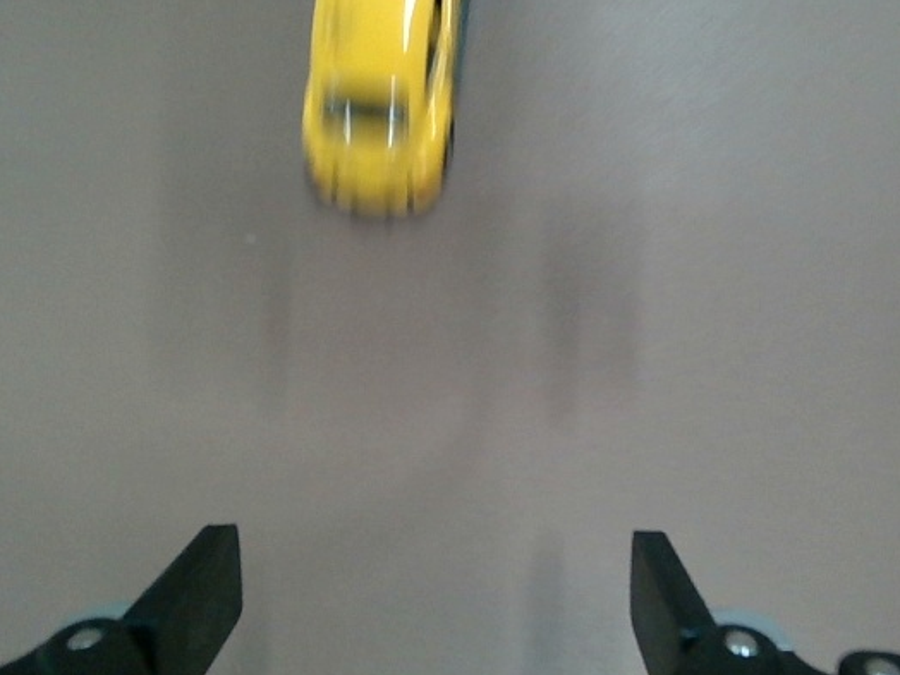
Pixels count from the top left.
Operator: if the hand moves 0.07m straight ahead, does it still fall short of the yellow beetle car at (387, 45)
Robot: no
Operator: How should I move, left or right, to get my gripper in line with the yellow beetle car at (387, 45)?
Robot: In this image, the yellow beetle car at (387, 45) sits on the gripper's left.
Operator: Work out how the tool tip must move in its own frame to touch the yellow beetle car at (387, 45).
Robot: The hand-frame displacement from the fingertips to the yellow beetle car at (387, 45) is 0.016m left, 0.127m up and 0.035m forward.
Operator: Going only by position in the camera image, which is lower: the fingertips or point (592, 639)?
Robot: In the camera image, point (592, 639) appears lower than the fingertips.
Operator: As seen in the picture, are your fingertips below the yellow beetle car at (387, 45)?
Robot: Yes.
